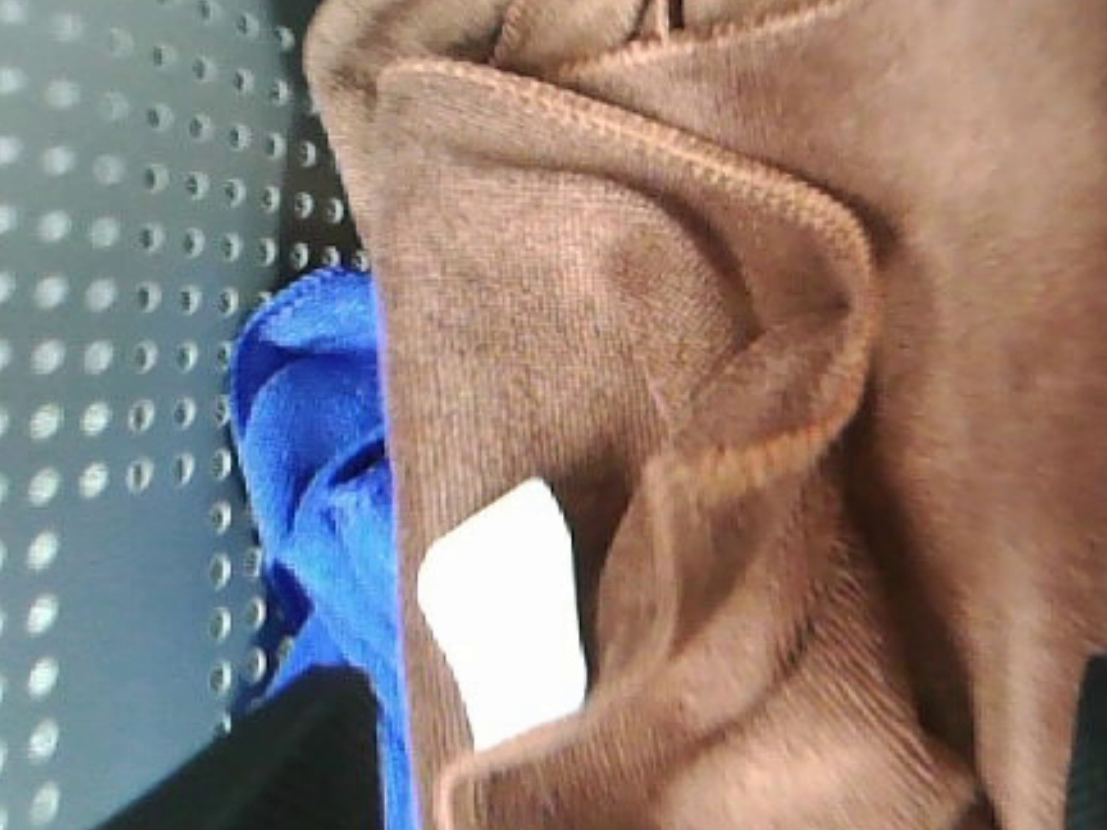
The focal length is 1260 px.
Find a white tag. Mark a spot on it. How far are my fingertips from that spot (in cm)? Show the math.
Where the fingertips would meet: at (719, 753), depth ≈ 12.1 cm
White tag: at (500, 610), depth ≈ 18.3 cm
Ahead = object depth − fingertip depth = 18.3 − 12.1 = 6.2 cm
Right of the fingertips ≈ -3.2 cm
Down from the fingertips ≈ -0.4 cm
Distance = √(ahead² + right² + down²) = √(6.2² + (-3.2)² + (-0.4)²) = 7.0 cm
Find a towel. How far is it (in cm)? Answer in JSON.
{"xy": [752, 375], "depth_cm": 18.8}
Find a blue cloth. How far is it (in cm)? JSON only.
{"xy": [319, 452], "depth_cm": 23.0}
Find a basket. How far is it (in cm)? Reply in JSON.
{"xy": [85, 247], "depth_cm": 20.5}
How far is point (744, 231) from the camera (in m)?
0.211
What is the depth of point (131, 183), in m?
0.214
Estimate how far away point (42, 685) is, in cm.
20.3
